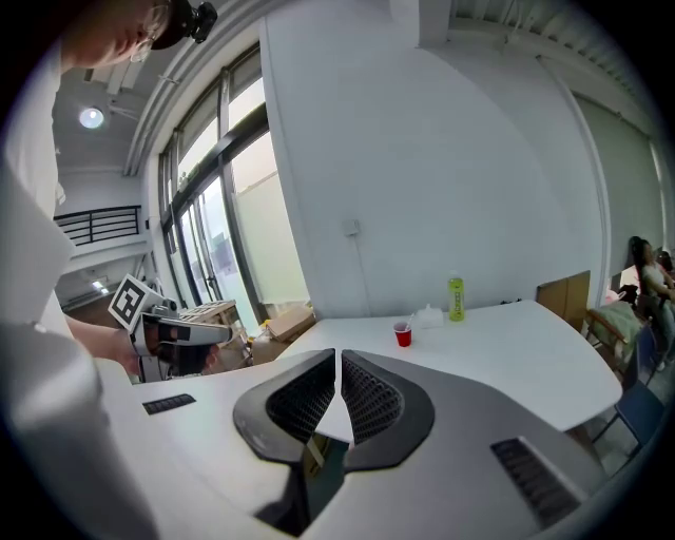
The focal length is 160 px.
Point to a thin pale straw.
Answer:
[408, 322]

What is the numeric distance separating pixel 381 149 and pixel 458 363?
0.979 m

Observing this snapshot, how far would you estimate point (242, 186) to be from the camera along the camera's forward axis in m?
1.388

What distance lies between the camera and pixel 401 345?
0.533m

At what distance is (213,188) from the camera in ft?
4.840

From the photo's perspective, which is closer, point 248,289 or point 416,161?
point 416,161

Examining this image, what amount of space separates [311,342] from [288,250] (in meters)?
0.856

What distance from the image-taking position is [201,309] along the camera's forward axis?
3.842ft

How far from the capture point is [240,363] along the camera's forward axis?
4.018 feet

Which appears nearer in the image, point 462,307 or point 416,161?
point 462,307

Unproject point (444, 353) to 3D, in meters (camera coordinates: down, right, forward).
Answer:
(0.266, 0.341, 0.431)

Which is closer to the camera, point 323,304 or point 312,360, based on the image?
point 312,360

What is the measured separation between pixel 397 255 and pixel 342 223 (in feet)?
1.121

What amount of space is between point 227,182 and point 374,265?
5.655 ft

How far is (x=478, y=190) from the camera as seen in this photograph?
59.6cm

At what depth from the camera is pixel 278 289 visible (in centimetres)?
147.0

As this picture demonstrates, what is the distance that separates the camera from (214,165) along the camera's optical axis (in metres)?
1.331

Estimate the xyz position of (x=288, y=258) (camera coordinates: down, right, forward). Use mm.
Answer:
(-115, -446, 1350)
